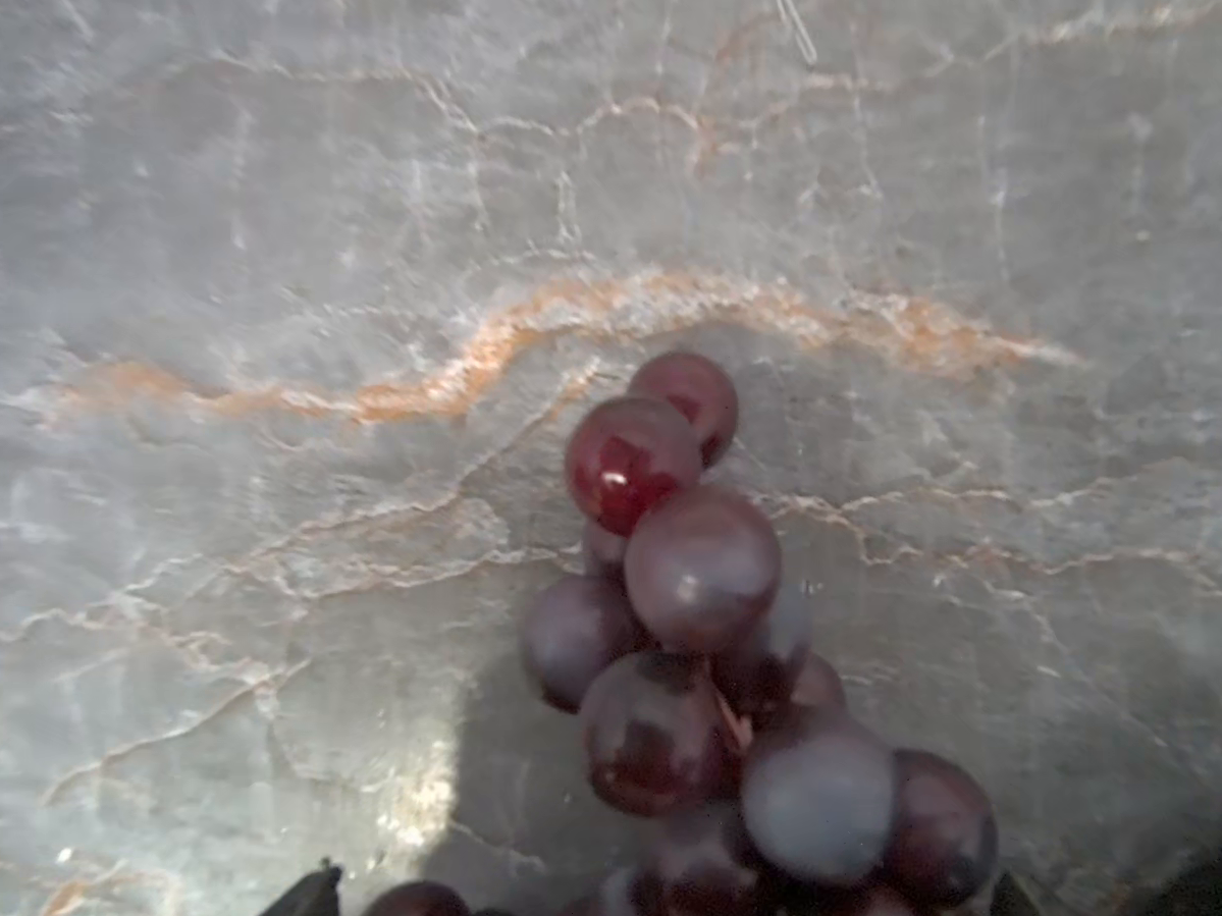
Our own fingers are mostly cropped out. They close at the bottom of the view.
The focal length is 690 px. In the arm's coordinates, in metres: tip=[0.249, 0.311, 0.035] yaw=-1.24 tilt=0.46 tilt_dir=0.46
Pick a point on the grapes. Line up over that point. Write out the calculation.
Grapes: pixel (699, 567)
Where the gripper would land: (656, 913)
Offset right in the picture: about 0.006 m
Offset up in the picture: about 0.045 m
Picture right, in the arm's axes = (cos(yaw), sin(yaw)) = (cos(-1.24), sin(-1.24)) = (0.325, -0.946)
Picture up, in the arm's axes = (-sin(yaw), cos(yaw)) = (0.946, 0.325)
Move = offset right * picture right + offset up * picture up = 0.006 * (0.325, -0.946) + 0.045 * (0.946, 0.325) = (0.045, 0.009) m
Target = tip + move = (0.249, 0.311) + (0.045, 0.009) = (0.294, 0.320) m
Distance to move = sqrt(0.045^2 + 0.009^2) = 0.046 m
Lined up to begin with (within 0.02 m)? 0.046 >= 0.02, so no
